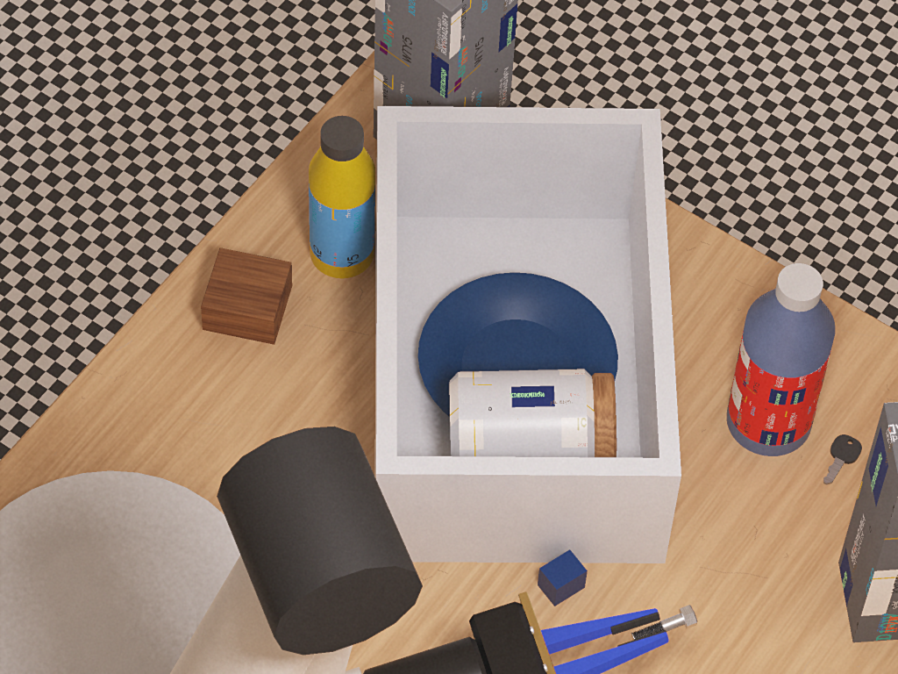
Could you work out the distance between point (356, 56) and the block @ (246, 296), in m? 1.30m
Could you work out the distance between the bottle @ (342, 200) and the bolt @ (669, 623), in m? 0.41m
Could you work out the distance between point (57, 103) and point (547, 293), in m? 1.32m
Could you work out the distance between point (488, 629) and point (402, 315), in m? 0.34m
